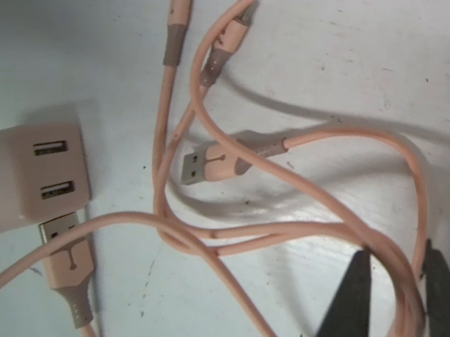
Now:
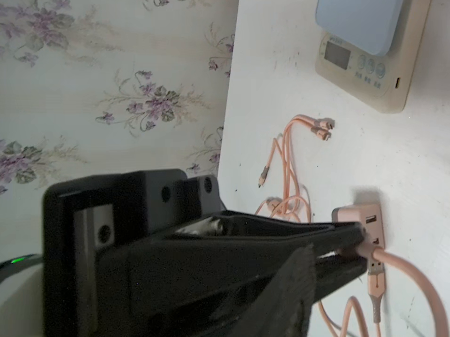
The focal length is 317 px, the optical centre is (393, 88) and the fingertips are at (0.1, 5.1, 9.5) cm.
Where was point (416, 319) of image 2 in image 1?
[161, 295]
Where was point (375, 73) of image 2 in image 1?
out of view
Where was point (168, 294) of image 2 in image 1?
out of view
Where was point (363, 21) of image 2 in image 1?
out of view
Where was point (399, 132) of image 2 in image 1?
out of view
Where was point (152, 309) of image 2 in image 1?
out of view
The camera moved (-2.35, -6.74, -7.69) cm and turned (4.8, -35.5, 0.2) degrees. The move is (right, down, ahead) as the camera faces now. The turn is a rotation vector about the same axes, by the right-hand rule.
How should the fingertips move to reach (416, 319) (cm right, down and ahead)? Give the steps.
Same point in image 1: (161, 295)
Lens distortion: small
Corrected for the turn = (161, 295) rotated by (-4.8, 35.5, -0.2) degrees = (385, 289)
Parallax in x = 385 - 416 = -31 px
Pixels from centre = 385 - 393 = -8 px
Depth = (focal length * move right - pixels from centre * move ahead) / parallax = (317 * (-2.35) - (-8) * (-7.69)) / (-31) = (-744.95 - 61.52) / (-31) = -806.47 / (-31) = 26.0 cm
Right of the camera ~ 1.9 cm
Down from the camera ~ 17.8 cm
Offset = (right, down, depth) - fingertips = (1.9, 17.8, 26.0) - (0.1, 5.1, 9.5) = (1.8, 12.7, 16.5) cm
Between the fingers? no
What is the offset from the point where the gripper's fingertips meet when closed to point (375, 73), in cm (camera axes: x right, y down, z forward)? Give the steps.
Same point in image 1: out of view, so can't triangulate
Depth by eye ~ 27.9 cm
Right of the camera ~ -1.7 cm
Down from the camera ~ -1.2 cm
Offset = (right, down, depth) - fingertips = (-1.7, -1.2, 27.9) - (0.1, 5.1, 9.5) = (-1.8, -6.3, 18.4) cm
Between the fingers? no
